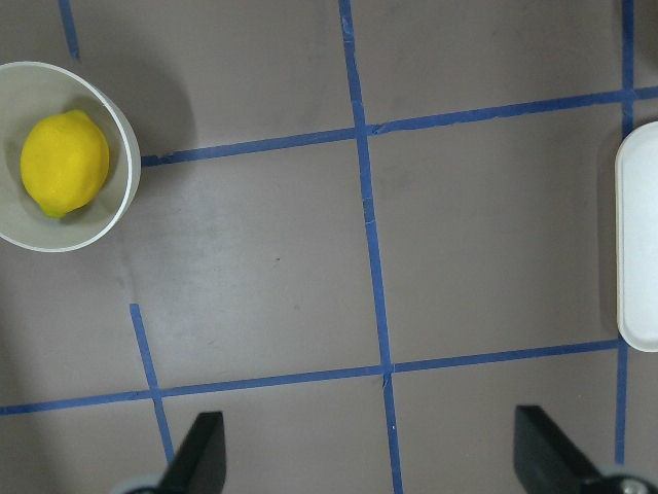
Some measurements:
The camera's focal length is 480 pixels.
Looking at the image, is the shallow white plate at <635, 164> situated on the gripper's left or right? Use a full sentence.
Relative to the end effector, the shallow white plate at <635, 164> falls on the right.

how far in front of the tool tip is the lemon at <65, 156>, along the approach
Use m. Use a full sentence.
The lemon at <65, 156> lies ahead of the gripper tips, along the gripper axis, by 0.238 metres.

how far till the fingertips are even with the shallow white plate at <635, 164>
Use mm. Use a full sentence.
Along the tool axis, the shallow white plate at <635, 164> sits beyond the tool tip by 285 millimetres.

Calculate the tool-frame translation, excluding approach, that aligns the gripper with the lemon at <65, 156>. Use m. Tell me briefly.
The gripper should go 0.228 metres left and 0.105 metres up.

